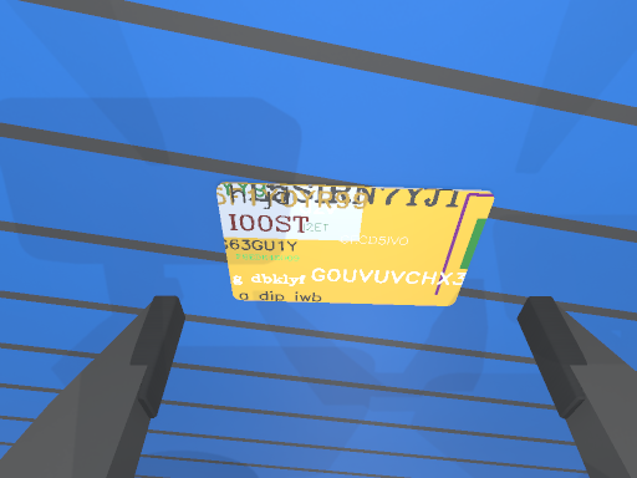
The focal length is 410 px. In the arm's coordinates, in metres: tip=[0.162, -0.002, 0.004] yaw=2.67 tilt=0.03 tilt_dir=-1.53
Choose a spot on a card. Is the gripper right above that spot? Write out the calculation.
Card: pixel (350, 242)
Going straight down, the gripper lands at: (348, 245)
Gap right in the image ~ 0.000 m
Gap up in the image ~ 0.001 m
Image right, in the arm's axes = (cos(yaw), sin(yaw)) = (cos(2.67), sin(2.67)) = (-0.891, 0.454)
Image up, in the arm's axes = (-sin(yaw), cos(yaw)) = (-0.454, -0.891)
Move = gap right * image right + gap up * image up = 0.000 * (-0.891, 0.454) + 0.001 * (-0.454, -0.891) = (0.000, -0.001) m
Goal = tip + move = (0.162, -0.002) + (0.000, -0.001) = (0.162, -0.003) m
Length of the move = sqrt(0.000**2 + (-0.001)**2) = 0.001 m
Lined up (within 0.02 m)? 0.001 < 0.02, so yes
